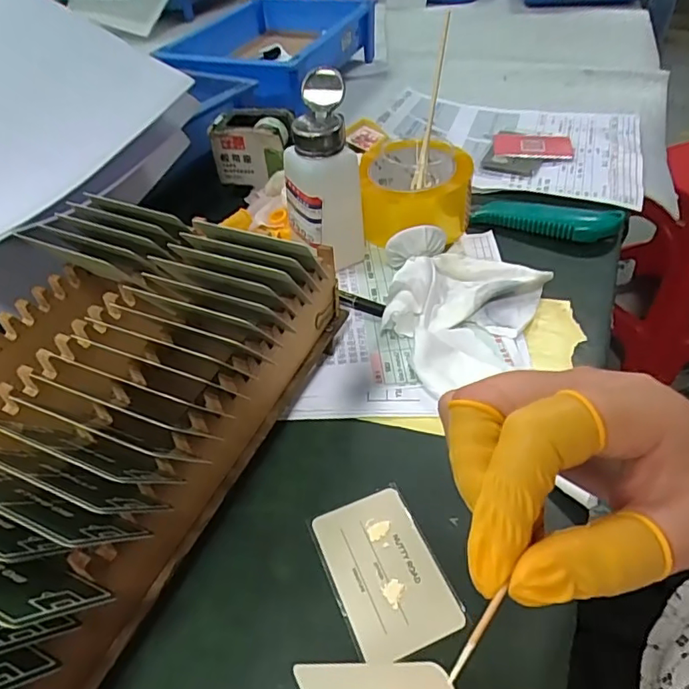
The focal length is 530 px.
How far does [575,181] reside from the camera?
550 mm

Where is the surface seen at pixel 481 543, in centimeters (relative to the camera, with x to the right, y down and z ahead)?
(4.0, 5.8, 15.5)

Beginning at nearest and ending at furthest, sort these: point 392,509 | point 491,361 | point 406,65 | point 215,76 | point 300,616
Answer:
point 300,616
point 392,509
point 491,361
point 215,76
point 406,65

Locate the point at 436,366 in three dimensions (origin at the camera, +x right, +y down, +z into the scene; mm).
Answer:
(64, 15, 368)

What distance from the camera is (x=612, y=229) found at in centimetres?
47.7

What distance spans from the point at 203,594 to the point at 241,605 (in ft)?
0.070

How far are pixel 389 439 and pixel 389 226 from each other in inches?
9.16

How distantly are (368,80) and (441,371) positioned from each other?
1.876 feet

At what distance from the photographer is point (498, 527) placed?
0.152 m

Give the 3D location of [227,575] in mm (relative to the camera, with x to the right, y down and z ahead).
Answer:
(-63, 126, 289)

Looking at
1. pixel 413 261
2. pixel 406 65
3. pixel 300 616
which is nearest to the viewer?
pixel 300 616

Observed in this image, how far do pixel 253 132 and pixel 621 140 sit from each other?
419mm

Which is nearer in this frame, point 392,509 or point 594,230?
point 392,509

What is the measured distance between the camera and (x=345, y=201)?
0.446m

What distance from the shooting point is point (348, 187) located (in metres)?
0.443

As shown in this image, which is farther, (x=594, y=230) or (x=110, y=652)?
(x=594, y=230)

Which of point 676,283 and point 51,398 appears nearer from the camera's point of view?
point 51,398

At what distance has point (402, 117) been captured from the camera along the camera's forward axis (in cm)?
61.2

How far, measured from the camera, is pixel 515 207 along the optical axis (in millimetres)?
514

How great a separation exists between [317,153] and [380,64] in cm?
47.4

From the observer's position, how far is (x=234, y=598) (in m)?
0.281

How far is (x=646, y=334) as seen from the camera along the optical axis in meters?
1.247

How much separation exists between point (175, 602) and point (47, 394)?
0.146 m
